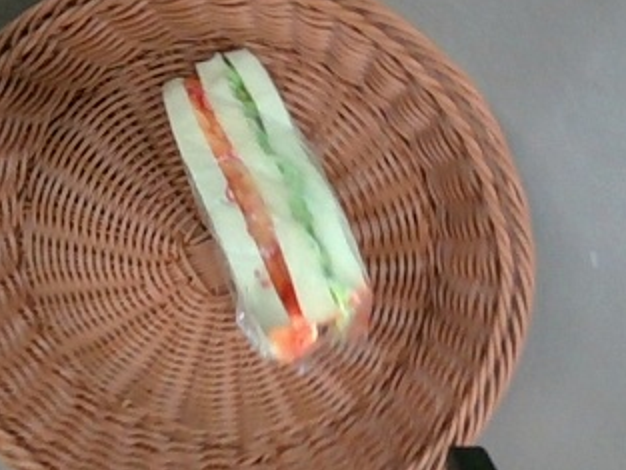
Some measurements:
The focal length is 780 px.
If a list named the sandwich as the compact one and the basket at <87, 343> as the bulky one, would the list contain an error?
no
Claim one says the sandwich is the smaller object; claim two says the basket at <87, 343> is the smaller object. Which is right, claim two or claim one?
claim one
